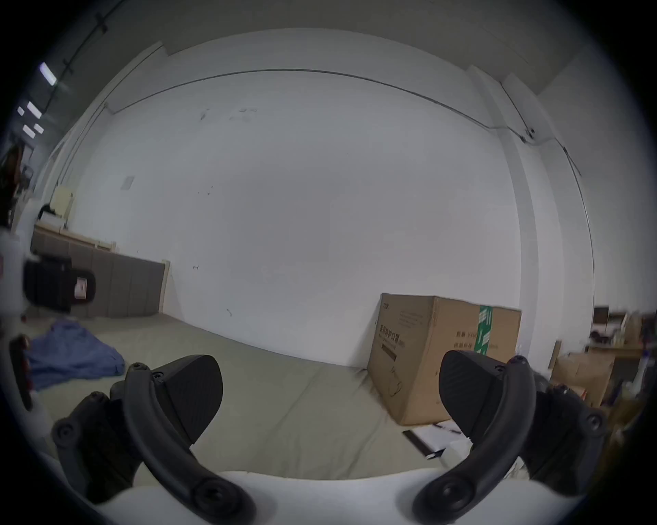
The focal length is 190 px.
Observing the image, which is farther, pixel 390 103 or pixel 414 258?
pixel 390 103

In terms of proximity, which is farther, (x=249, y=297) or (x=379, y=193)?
(x=379, y=193)

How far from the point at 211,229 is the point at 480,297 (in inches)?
80.63

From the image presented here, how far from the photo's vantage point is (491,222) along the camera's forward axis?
128.5cm

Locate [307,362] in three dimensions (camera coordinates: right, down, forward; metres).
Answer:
(-0.120, 0.586, 1.050)

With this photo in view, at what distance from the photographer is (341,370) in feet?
3.318

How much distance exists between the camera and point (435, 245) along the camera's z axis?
1.229 m

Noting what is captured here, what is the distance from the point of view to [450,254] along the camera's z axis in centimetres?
122.5

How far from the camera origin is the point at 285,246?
1194 millimetres

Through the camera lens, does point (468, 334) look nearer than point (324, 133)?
Yes

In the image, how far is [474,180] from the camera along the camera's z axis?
1.327 metres

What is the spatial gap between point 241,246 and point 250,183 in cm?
46.5

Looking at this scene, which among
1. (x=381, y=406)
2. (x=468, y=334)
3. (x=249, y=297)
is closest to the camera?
(x=468, y=334)

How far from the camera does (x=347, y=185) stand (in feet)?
4.151

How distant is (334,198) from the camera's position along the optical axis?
1248 millimetres

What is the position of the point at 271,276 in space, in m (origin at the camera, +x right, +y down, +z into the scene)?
(-0.347, 0.085, 1.165)

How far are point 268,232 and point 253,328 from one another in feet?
2.030

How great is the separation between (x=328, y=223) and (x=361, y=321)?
0.647 m

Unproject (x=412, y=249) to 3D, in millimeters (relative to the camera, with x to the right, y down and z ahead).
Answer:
(559, -90, 1220)

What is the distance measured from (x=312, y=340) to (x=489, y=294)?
1407 mm

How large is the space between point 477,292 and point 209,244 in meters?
1.981

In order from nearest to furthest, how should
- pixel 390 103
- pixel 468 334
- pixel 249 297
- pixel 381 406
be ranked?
pixel 468 334 → pixel 381 406 → pixel 249 297 → pixel 390 103

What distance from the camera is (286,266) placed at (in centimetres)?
117.8
